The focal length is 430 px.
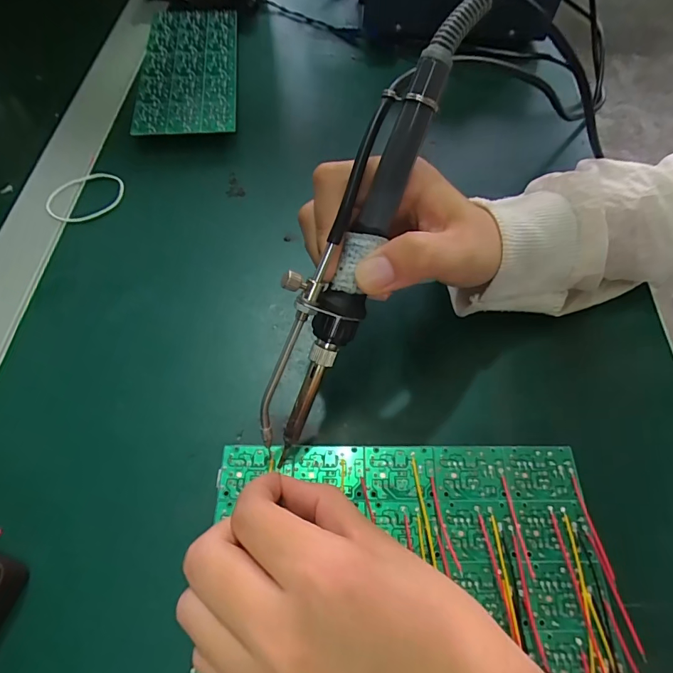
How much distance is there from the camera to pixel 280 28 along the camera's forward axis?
410 millimetres

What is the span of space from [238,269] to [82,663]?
210 millimetres

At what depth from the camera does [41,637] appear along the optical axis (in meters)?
0.185

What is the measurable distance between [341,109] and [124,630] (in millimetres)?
379

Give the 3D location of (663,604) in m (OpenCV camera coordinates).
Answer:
(0.152, 0.124, 0.198)

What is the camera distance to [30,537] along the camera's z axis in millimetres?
206

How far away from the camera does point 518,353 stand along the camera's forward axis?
10.15 inches

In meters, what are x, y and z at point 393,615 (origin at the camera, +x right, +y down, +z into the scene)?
(0.017, 0.083, 0.130)

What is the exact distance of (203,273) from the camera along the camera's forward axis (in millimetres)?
279

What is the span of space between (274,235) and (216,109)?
123mm

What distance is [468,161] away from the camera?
16.23 inches

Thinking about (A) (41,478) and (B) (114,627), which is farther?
(A) (41,478)

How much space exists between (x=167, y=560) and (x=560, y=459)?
0.648ft

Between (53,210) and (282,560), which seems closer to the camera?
(282,560)

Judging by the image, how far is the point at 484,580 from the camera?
0.625 ft

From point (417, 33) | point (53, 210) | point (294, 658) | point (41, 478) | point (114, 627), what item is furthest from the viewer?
point (417, 33)

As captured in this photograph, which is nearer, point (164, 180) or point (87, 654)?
point (87, 654)

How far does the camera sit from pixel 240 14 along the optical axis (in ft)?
1.328

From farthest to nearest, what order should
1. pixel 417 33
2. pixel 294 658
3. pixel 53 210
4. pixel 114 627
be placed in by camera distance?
pixel 417 33 > pixel 53 210 > pixel 114 627 > pixel 294 658

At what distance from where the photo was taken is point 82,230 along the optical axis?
29.4cm

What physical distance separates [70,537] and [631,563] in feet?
0.878

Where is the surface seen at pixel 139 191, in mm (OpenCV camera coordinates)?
(-142, -105, 308)

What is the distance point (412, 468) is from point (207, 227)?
20.8 cm
